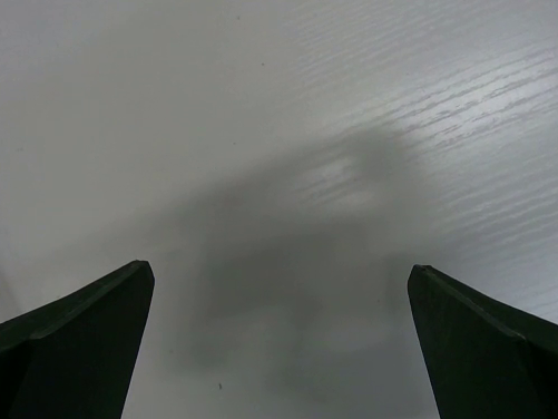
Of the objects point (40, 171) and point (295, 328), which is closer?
point (295, 328)

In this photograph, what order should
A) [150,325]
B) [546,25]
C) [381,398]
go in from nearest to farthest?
[546,25], [381,398], [150,325]

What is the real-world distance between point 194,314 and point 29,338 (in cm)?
12.4

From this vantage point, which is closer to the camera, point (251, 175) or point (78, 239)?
point (251, 175)

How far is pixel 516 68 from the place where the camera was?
16.4 cm

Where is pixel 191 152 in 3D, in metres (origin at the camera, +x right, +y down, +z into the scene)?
(-0.039, -0.025, 0.196)

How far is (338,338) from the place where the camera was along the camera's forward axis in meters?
0.190

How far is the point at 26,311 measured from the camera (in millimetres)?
225

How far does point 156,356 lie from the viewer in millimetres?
211

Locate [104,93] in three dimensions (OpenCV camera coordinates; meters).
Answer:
(-0.080, -0.054, 0.202)

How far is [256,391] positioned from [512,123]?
15.8 cm

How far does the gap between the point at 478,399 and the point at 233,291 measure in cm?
12.1

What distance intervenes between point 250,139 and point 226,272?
6.0 centimetres

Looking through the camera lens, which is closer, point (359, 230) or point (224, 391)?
point (359, 230)

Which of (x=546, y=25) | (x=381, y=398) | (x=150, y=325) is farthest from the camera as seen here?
(x=150, y=325)

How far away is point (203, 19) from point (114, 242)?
4.31 inches

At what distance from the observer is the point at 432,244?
177mm

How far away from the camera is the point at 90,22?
201mm

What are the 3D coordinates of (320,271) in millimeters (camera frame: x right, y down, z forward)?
(18, 27, 189)

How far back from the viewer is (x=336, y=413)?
0.635ft

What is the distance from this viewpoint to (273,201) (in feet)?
0.624

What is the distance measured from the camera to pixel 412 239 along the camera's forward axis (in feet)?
0.586

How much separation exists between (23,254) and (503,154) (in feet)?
0.744
